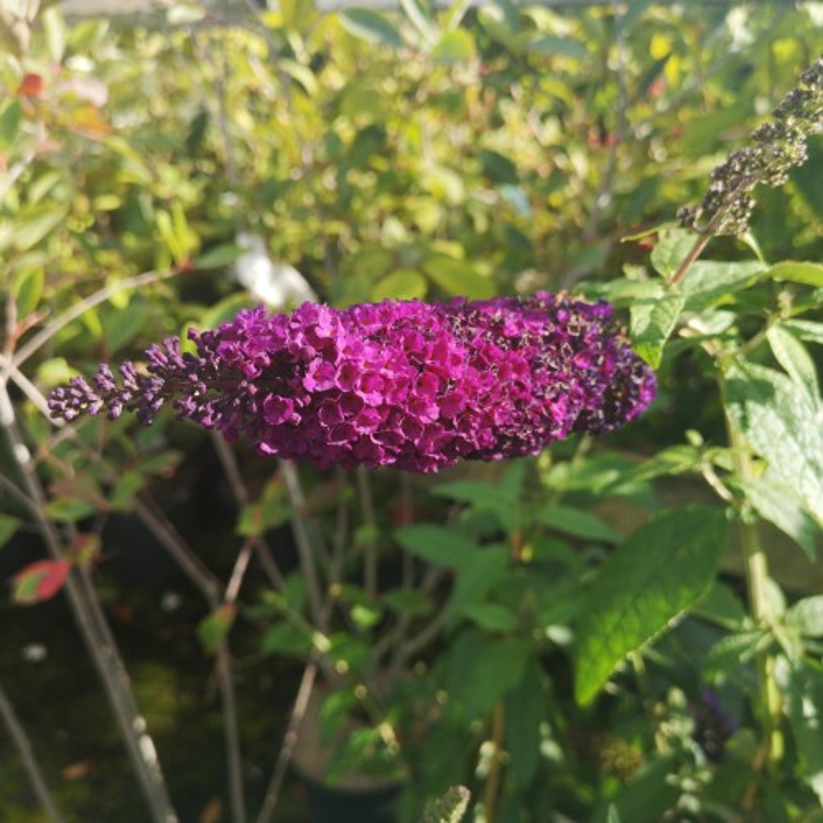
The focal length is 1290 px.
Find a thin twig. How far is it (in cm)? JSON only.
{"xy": [83, 310], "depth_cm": 51.1}
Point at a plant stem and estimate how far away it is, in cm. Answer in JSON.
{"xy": [757, 608], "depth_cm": 42.9}
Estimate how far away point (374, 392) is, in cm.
32.3
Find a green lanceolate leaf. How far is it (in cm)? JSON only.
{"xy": [646, 590], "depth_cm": 37.9}
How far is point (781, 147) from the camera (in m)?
0.327
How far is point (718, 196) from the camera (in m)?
0.340
